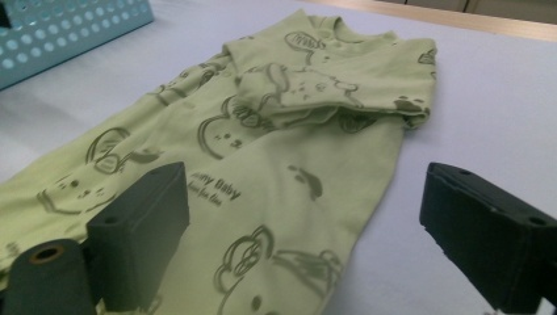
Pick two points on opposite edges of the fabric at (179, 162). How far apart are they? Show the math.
Physical size ≈ 28.1 cm
Opposite edges: (34, 162), (396, 162)
Size in the image = 396 − 34 = 362 px
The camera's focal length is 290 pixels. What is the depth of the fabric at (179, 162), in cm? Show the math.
Distance = focal length × physical size ÷ size in the image = 290 × 28.1 ÷ 362 = 22.5 cm
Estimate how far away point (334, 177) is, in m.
0.194
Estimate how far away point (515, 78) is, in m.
0.257
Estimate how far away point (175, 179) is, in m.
0.086
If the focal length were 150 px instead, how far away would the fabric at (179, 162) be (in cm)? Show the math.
Distance = focal length × physical size ÷ size in the image = 150 × 28.1 ÷ 362 = 11.6 cm
